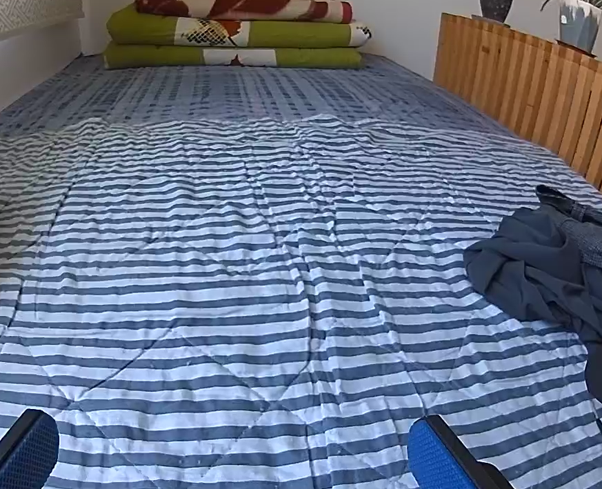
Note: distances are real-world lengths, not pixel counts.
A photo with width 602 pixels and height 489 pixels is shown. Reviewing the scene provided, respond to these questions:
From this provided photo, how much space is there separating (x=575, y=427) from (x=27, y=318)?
1.607 feet

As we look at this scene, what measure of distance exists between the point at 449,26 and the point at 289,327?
56.03 inches

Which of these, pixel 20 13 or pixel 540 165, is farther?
pixel 20 13

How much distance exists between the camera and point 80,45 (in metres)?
1.55

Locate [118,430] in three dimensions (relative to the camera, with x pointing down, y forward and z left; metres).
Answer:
(0.126, 0.250, 0.121)

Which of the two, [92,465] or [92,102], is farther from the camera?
[92,102]

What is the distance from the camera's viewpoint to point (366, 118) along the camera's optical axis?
0.91 meters

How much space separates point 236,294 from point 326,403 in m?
0.13

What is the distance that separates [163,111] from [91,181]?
383 mm

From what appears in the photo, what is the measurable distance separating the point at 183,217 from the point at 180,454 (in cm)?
29.4

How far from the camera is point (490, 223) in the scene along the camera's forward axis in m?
0.54

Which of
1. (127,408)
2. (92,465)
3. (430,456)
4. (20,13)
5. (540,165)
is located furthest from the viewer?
(20,13)

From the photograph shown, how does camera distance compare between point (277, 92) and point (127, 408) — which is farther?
point (277, 92)

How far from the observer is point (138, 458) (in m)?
0.23

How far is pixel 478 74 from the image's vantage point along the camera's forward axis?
47.51 inches

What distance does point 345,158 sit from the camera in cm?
64.9

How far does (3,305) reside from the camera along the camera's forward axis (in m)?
0.33

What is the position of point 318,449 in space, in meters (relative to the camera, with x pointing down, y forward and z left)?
(0.134, 0.259, -0.015)

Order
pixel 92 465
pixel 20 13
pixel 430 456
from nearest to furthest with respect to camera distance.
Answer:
pixel 430 456 → pixel 92 465 → pixel 20 13

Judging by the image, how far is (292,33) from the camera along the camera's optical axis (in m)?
1.32

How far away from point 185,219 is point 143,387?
23.5cm

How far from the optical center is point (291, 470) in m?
0.24

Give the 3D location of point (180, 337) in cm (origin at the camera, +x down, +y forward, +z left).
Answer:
(7.5, 32.8, 9.7)
